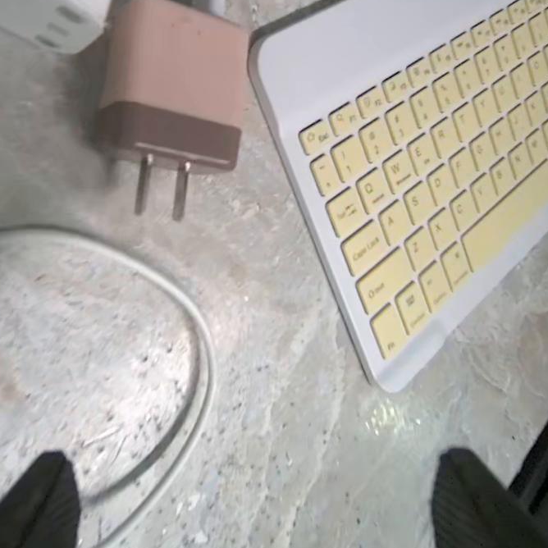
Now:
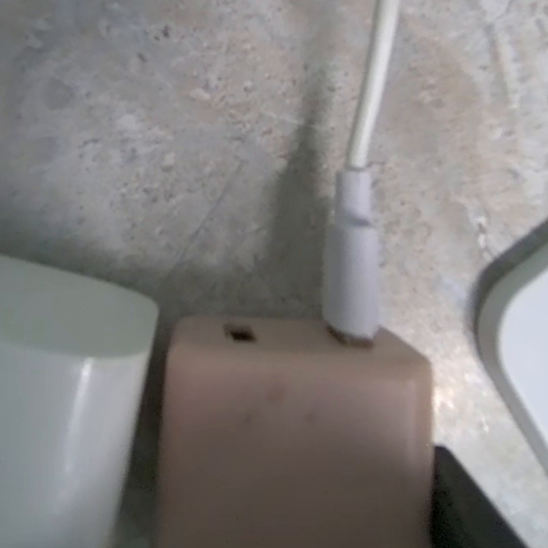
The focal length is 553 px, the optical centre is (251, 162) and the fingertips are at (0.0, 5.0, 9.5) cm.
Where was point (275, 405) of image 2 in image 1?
[184, 23]
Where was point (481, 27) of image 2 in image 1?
out of view
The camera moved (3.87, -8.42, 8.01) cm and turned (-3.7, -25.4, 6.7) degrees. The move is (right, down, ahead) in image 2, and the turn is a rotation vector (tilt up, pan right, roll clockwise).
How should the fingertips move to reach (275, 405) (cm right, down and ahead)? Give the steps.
Match in image 1: (184, 23)
Lens distortion: small
With the camera's turn undone = (184, 23) rotated by (3.7, 25.4, -6.7) degrees = (417, -28)
Shift in y = -28 − 405 = -433 px
Pixels from centre = -28 − 162 = -190 px
Depth = (focal length × move down − pixels from centre × move ahead) ÷ shift = (553 × (-8.42) − (-190) × 8.01) ÷ (-433) = (-4656.26 − (-1521.9)) ÷ (-433) = -3134.36 ÷ (-433) = 7.2 cm
Right of the camera ≈ 0.3 cm
Down from the camera ≈ 3.0 cm
Offset = (right, down, depth) − fingertips = (0.3, 3.0, 7.2) − (0.0, 5.0, 9.5) = (0.3, -2.0, -2.3) cm
Would the fingertips close on that exact spot? no
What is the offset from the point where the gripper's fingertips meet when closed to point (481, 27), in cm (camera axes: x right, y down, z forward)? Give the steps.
Match in image 1: out of view, so can't triangulate
Depth ≈ 10.7 cm
Right of the camera = (x − centre x) × depth ÷ focal length = (481 − 251) × 10.7 ÷ 553 = 4.5 cm
Down from the camera = (y − centre y) × depth ÷ focal length = (27 − 162) × 10.7 ÷ 553 = -2.6 cm
Offset = (right, down, depth) − fingertips = (4.5, -2.6, 10.7) − (0.0, 5.0, 9.5) = (4.5, -7.6, 1.2) cm
Would the fingertips close on that exact spot? no
